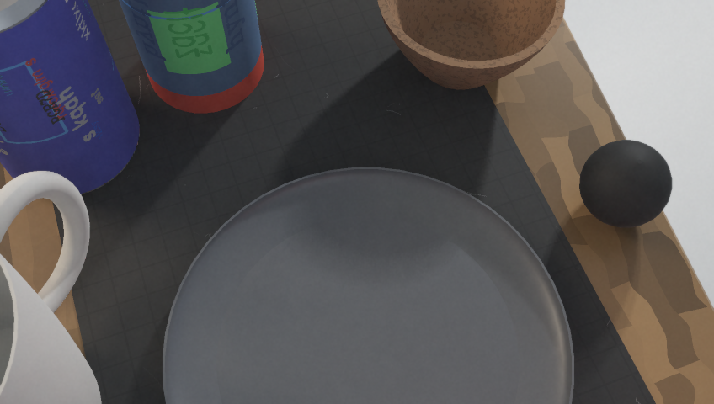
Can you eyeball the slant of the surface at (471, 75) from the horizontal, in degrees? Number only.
71
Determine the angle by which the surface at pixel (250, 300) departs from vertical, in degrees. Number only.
90
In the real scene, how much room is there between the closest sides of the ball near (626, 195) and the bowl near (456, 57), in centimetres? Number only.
5
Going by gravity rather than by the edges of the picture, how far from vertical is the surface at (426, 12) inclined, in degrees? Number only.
30
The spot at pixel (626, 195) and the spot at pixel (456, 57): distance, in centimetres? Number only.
12
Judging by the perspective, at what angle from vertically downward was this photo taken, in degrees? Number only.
27
